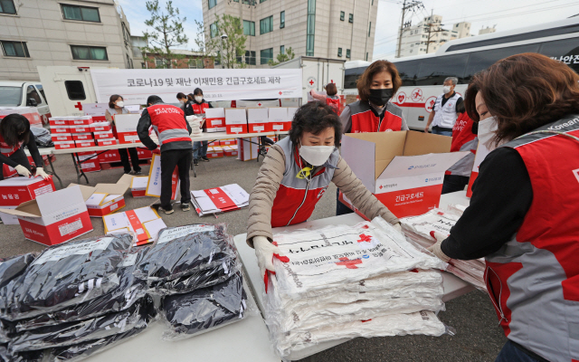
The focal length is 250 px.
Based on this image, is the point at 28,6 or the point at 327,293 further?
the point at 28,6

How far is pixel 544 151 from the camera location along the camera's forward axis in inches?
25.1

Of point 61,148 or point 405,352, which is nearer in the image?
point 405,352

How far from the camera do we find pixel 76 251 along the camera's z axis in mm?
905

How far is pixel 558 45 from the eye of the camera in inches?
201

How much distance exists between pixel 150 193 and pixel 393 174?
359 centimetres

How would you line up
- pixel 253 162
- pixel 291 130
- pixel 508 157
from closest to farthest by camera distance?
1. pixel 508 157
2. pixel 291 130
3. pixel 253 162

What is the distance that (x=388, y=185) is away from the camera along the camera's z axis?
5.07 feet

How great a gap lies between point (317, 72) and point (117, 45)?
13.4 meters

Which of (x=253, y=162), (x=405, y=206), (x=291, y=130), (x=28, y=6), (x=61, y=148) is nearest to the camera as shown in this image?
(x=291, y=130)

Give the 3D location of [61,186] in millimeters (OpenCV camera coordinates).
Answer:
(-4246, 109, 4676)

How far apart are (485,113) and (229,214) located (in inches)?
125

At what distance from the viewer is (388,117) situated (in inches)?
84.7

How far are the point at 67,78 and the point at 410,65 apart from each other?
10.3 m

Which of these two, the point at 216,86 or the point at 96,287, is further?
the point at 216,86

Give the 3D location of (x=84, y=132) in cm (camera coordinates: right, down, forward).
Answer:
(-346, -82, 424)

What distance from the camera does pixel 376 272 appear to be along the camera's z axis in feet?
2.78

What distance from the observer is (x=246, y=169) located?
5.75 metres

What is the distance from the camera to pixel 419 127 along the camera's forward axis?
848 cm

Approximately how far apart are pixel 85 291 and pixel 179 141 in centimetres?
290

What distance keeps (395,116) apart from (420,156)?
87 centimetres

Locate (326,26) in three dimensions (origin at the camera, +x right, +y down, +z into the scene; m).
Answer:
(3.22, -13.55, 22.09)

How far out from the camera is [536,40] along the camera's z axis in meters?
5.43
